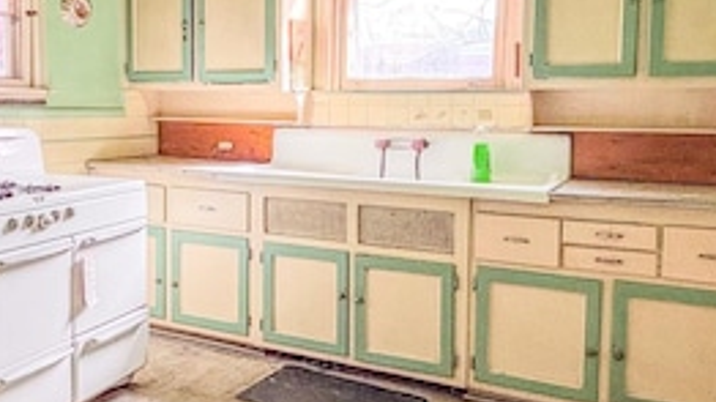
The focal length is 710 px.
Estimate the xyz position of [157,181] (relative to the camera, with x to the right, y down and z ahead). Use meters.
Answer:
(-1.03, -0.10, 3.51)

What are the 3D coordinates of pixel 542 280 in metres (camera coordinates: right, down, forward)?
(0.70, 0.30, 2.87)

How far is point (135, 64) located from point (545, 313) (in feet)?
8.25

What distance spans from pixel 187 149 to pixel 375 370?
1742 millimetres

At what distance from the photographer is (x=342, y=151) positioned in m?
3.64

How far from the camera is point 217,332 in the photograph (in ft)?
11.5

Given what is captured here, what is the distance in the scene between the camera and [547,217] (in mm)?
2819

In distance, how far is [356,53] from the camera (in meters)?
3.70

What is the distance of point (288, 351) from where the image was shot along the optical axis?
11.1 ft

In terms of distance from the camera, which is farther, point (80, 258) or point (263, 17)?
point (263, 17)

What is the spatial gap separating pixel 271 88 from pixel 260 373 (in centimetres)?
141

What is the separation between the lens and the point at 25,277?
7.86 ft

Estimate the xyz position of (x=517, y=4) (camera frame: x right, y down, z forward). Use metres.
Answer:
(0.73, -0.92, 3.32)

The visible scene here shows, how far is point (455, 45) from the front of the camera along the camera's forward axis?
3502 millimetres

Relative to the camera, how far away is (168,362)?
3.38 metres

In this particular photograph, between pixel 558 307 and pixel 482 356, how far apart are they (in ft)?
1.25

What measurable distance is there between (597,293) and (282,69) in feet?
5.84

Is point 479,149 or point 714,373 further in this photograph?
point 479,149

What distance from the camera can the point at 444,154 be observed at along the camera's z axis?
3.45 meters

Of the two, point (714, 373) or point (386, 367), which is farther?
point (386, 367)

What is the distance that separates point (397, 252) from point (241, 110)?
53.9 inches
